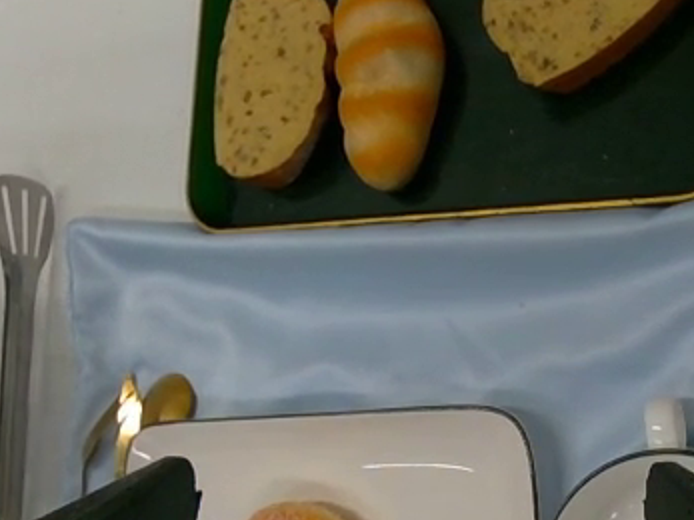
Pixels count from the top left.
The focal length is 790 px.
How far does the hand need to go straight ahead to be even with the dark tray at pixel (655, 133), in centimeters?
24.2 cm.
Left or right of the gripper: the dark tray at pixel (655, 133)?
Easy: right.
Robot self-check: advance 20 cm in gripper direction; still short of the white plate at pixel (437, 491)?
nope
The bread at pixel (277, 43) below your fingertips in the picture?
Nope.
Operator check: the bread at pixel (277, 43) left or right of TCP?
Should be left.
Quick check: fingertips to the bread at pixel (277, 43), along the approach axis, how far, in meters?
Around 0.340 m to go.
